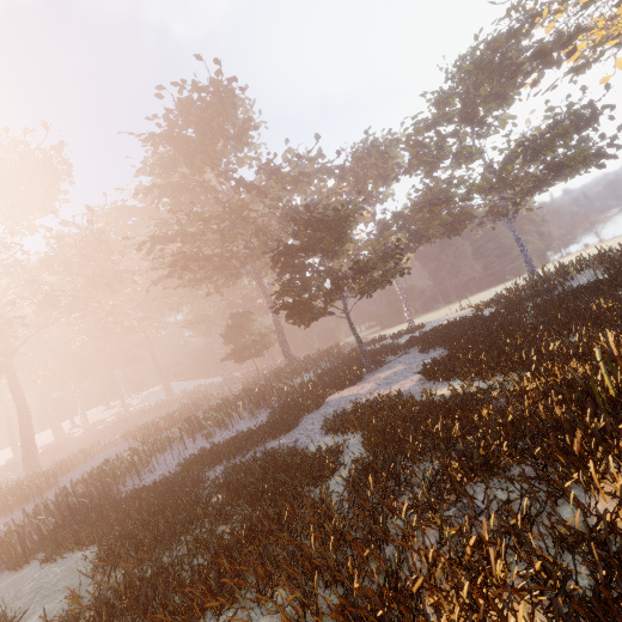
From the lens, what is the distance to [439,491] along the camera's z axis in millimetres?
6197

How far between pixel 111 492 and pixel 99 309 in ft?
135

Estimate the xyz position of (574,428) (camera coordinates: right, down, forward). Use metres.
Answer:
(3.59, 1.58, 5.63)

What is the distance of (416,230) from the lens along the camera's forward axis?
36376mm

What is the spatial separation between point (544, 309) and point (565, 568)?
13509 mm

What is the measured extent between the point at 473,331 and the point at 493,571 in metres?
13.9

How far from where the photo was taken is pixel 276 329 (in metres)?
35.4

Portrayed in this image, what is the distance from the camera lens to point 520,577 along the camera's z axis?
3994 mm

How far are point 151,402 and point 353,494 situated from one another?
69.8 metres

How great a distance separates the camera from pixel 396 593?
13.9ft

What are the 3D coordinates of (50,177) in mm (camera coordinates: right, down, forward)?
(-31379, -16155, 43113)

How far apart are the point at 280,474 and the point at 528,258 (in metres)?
30.6

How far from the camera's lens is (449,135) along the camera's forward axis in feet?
99.0

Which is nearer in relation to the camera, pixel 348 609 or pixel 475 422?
pixel 348 609

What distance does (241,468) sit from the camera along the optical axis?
11.1 metres

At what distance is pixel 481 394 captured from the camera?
945 cm

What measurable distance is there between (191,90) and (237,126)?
188 inches

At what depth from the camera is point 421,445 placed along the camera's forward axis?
7.68m

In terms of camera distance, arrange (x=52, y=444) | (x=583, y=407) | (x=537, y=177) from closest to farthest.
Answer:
(x=583, y=407), (x=537, y=177), (x=52, y=444)

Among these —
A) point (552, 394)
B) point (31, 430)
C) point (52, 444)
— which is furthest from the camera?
point (52, 444)

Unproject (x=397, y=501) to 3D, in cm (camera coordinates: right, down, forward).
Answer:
(127, 281, 601)

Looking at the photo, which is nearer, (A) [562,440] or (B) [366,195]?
(A) [562,440]

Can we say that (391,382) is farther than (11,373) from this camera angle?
No
